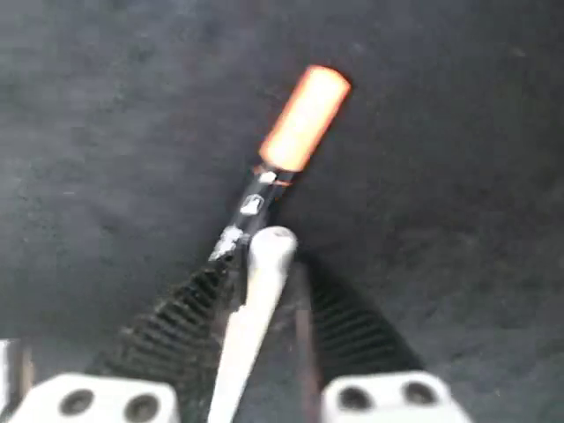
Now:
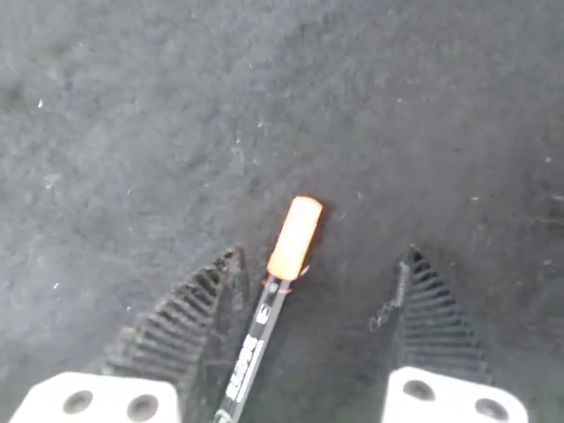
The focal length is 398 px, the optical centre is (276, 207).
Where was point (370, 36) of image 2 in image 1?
out of view
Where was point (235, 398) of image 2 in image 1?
hidden
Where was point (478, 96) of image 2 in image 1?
out of view
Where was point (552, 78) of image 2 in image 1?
out of view
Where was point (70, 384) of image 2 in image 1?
on the gripper
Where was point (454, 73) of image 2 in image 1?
out of view
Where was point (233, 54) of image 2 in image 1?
out of view
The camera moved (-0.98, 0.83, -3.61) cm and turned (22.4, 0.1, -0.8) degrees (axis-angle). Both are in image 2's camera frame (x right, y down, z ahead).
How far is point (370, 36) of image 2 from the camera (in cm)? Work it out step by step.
In image 1: out of view, so can't triangulate
Estimated depth ≈ 12.7 cm
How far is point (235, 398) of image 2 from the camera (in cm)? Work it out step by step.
In image 1: hidden, so can't triangulate
Estimated depth ≈ 14.2 cm
